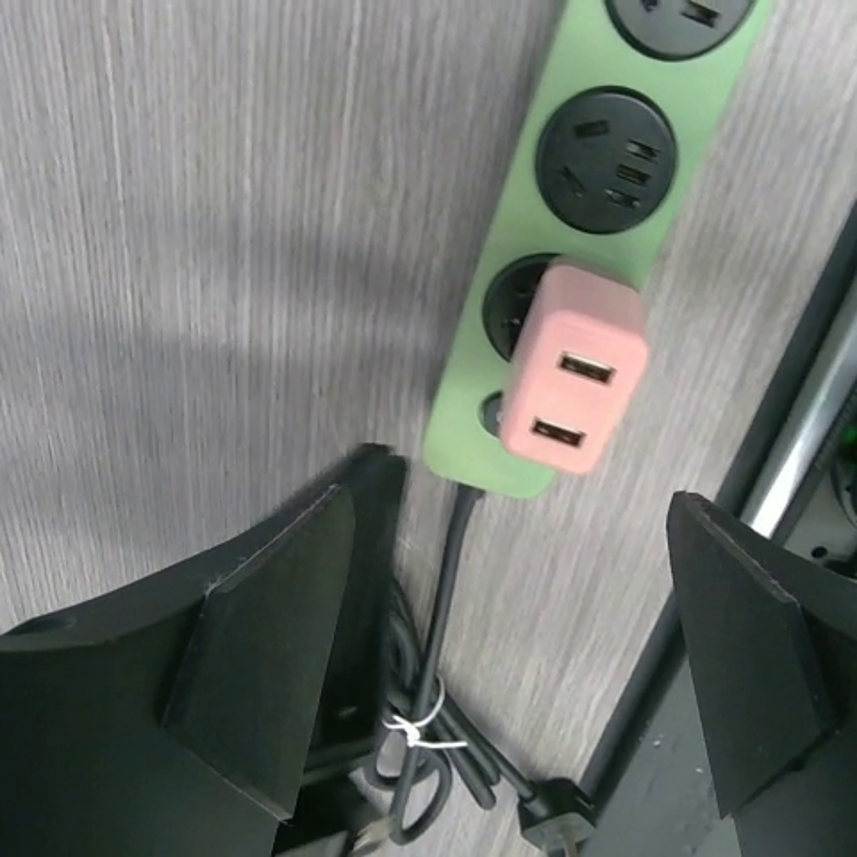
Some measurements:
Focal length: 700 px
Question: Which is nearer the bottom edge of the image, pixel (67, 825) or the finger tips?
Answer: pixel (67, 825)

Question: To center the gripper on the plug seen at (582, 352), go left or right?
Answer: right

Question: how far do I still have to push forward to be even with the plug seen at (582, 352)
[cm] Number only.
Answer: 3.0

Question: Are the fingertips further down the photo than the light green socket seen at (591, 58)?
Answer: yes

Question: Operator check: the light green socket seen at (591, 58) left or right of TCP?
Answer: right

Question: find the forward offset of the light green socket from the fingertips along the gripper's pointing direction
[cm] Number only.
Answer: 9.4

